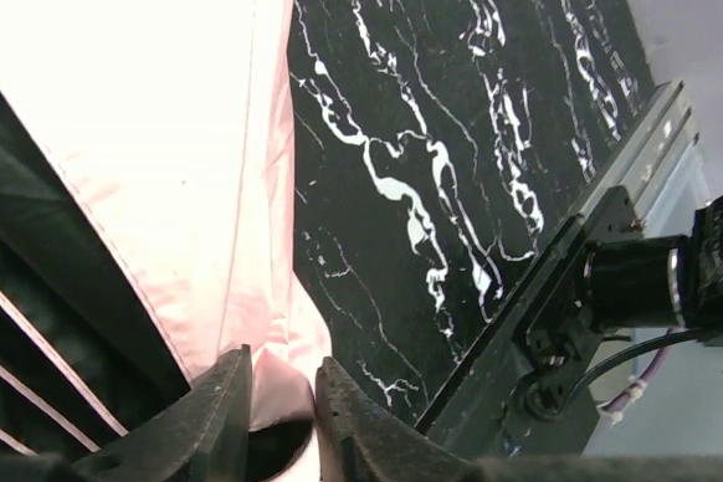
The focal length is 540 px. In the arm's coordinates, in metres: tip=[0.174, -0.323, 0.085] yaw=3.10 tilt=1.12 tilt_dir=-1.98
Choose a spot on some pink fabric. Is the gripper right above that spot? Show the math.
Pink fabric: pixel (145, 90)
Where the gripper would land: (257, 367)
Error right in the image ≈ -0.036 m
Error up in the image ≈ 0.077 m
Image right, in the arm's axes = (cos(yaw), sin(yaw)) = (cos(3.10), sin(3.10)) = (-0.999, 0.042)
Image up, in the arm's axes = (-sin(yaw), cos(yaw)) = (-0.042, -0.999)
Move = error right × image right + error up × image up = -0.036 × (-0.999, 0.042) + 0.077 × (-0.042, -0.999) = (0.033, -0.078) m
New position = tip + move = (0.174, -0.323) + (0.033, -0.078) = (0.207, -0.401) m
Distance to move = √(0.033² + (-0.078)²) = 0.085 m
Lined up (within 0.02 m)? 0.085 ≥ 0.02, so no
